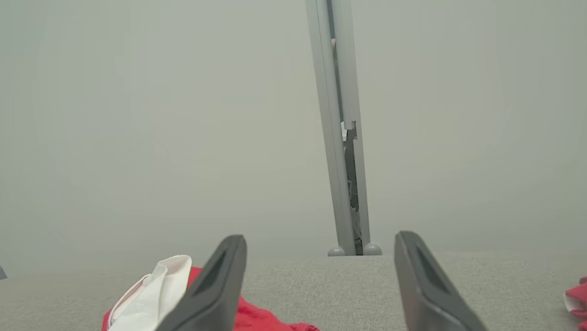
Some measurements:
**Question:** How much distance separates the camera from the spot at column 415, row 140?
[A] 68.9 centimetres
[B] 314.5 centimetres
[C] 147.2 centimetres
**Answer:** A

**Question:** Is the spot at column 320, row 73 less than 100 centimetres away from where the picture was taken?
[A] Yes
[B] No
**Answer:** A

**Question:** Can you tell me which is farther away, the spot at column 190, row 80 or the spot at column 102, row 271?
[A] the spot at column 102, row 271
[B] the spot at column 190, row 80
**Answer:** B

